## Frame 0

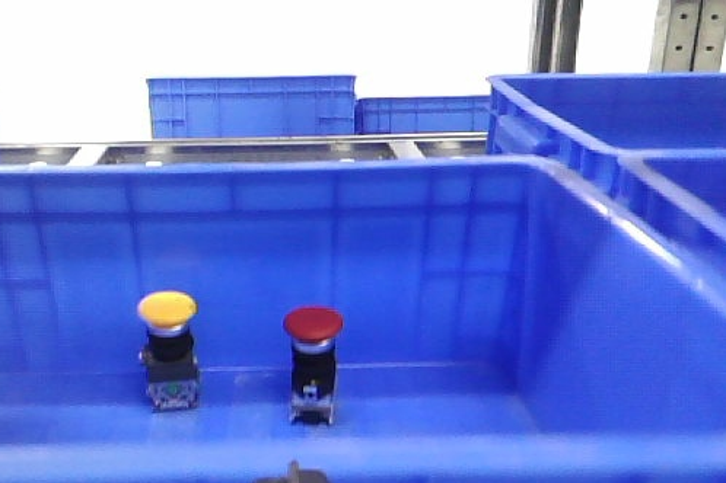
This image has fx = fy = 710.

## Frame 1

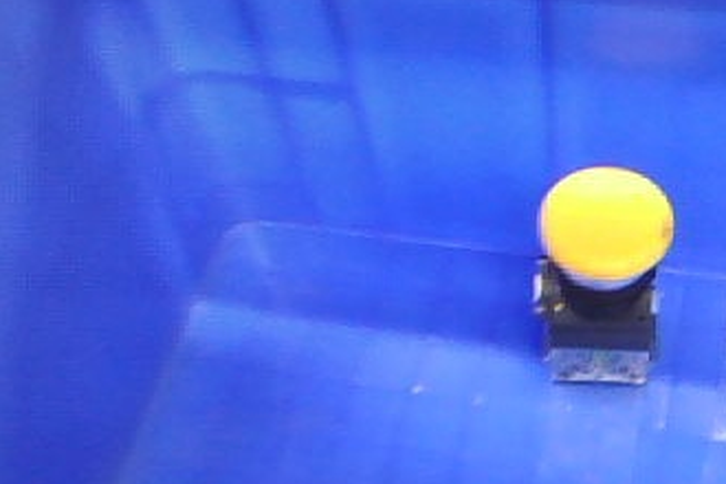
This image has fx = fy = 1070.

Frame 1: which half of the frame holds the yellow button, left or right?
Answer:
right
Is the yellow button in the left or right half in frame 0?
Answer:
left
